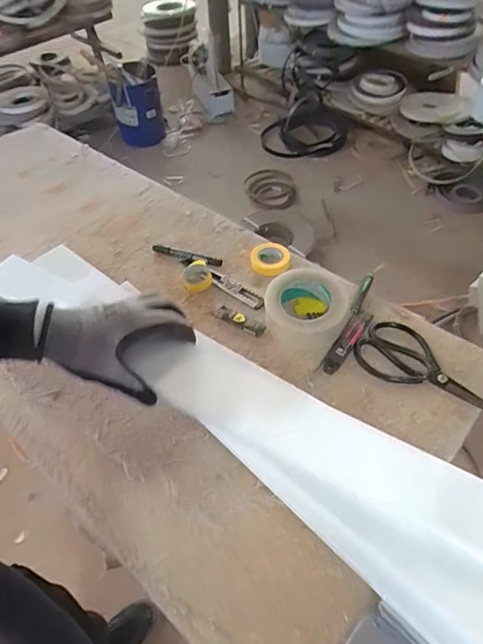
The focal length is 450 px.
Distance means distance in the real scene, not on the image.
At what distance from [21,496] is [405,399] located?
4.572 feet

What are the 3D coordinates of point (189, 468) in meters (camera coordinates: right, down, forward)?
(-0.062, 0.176, 0.544)

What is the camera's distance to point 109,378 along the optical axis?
0.459 m

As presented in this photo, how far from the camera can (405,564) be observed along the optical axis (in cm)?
42.9

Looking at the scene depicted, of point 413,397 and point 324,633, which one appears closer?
point 324,633

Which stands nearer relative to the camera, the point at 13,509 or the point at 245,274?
the point at 245,274

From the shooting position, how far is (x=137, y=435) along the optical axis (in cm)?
58.2

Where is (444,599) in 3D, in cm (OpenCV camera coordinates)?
(18.4, 25.2, 41.0)

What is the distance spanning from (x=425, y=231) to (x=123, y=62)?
68.99 inches

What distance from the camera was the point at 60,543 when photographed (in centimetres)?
143.8

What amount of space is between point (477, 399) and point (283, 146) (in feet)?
7.185

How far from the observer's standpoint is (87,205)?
36.61 inches

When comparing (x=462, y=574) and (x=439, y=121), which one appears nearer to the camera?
(x=462, y=574)

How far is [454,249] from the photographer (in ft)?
6.739

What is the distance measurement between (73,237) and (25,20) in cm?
195.1

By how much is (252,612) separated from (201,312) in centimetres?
40.7

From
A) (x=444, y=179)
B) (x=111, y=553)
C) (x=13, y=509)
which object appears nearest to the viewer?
(x=111, y=553)

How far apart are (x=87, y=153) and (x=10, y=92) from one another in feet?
6.040

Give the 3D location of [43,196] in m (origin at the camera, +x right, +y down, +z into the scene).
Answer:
(-0.422, -0.267, 0.962)

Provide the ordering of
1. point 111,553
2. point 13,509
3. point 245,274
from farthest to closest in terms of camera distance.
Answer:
point 13,509 > point 245,274 > point 111,553

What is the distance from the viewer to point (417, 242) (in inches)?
82.68

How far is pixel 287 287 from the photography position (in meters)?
0.680

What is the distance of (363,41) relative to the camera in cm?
232.2
